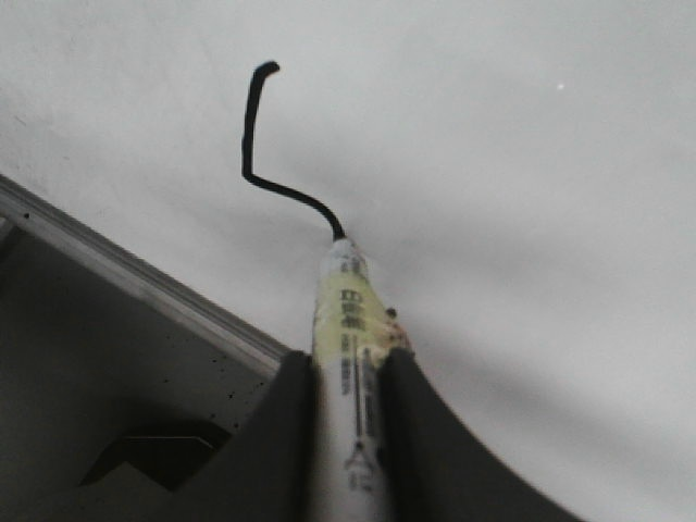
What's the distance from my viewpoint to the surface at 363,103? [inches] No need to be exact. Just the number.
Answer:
7
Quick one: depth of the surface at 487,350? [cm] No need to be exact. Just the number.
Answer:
19
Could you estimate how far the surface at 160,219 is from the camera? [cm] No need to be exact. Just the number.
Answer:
22
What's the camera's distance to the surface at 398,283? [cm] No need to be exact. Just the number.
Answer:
19
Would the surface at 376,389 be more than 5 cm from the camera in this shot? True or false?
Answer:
true
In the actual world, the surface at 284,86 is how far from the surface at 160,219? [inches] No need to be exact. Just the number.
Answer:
3
